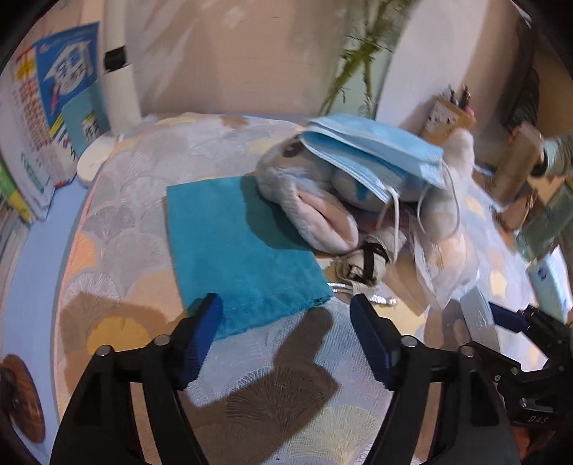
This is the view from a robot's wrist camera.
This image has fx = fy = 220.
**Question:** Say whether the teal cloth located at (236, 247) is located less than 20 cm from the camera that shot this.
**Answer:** yes

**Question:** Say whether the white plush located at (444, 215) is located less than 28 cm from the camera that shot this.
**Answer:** yes

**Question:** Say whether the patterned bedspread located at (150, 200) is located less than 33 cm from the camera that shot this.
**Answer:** yes

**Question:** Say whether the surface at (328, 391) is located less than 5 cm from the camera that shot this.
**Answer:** no

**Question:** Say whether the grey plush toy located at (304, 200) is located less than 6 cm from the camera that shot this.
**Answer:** no

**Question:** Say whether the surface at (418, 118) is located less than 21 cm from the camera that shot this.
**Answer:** no

